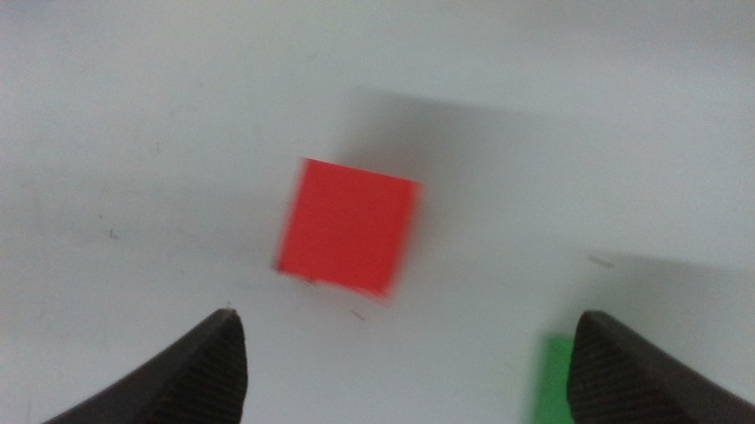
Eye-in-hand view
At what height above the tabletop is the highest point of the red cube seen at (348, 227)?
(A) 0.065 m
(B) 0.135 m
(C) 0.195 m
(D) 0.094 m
(D)
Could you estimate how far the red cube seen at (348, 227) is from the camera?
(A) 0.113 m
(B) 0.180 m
(B)
